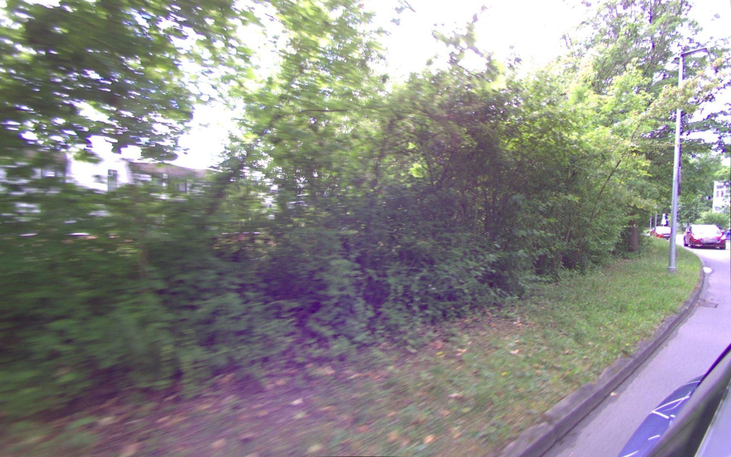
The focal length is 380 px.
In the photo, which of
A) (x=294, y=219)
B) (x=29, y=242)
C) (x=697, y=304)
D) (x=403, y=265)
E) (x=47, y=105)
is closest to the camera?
(x=29, y=242)

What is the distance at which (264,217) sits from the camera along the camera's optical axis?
4351 millimetres

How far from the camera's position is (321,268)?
13.8ft

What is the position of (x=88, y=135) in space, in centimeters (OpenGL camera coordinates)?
(-189, 60, -263)

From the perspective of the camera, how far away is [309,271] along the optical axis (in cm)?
456

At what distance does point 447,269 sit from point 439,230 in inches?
39.8

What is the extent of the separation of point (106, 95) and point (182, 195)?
907mm

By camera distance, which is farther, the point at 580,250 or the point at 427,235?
the point at 580,250

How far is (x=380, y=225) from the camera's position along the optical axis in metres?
5.29

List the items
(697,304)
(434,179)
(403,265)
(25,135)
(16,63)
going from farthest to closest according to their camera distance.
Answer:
(697,304) → (434,179) → (403,265) → (25,135) → (16,63)

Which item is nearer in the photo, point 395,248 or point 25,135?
point 25,135

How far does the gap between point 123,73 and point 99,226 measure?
4.27 ft

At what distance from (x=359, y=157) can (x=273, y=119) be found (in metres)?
1.60

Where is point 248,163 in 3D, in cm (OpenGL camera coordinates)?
(-122, 63, -409)

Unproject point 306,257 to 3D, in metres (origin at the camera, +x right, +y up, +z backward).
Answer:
(-0.64, -0.38, -4.47)

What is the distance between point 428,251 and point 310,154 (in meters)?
2.29

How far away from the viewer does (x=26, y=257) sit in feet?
7.69

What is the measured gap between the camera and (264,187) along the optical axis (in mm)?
4361

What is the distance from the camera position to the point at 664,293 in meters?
7.32

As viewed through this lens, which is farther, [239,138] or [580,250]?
[580,250]

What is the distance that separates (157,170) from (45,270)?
1157 millimetres

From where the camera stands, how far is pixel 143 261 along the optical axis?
299 cm

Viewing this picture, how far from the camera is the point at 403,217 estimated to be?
5468 mm
